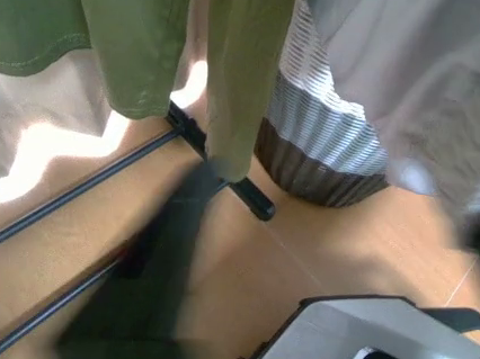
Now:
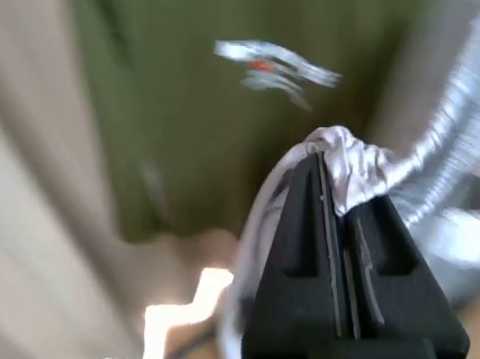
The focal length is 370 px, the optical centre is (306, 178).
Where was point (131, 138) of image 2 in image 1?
out of view
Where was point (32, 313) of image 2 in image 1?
out of view
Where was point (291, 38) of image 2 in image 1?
out of view
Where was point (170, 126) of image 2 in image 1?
out of view
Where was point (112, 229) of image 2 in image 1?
out of view
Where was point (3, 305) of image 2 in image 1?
out of view
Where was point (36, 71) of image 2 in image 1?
out of view
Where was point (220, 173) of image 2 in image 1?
out of view
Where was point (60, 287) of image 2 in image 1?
out of view
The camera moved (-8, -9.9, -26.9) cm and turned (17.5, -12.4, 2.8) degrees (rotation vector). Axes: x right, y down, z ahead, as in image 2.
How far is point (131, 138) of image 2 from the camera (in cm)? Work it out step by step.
In image 1: out of view, so can't triangulate
Depth ~ 52.6 cm
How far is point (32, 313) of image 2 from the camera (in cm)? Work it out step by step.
In image 1: out of view, so can't triangulate
Depth ~ 69.3 cm
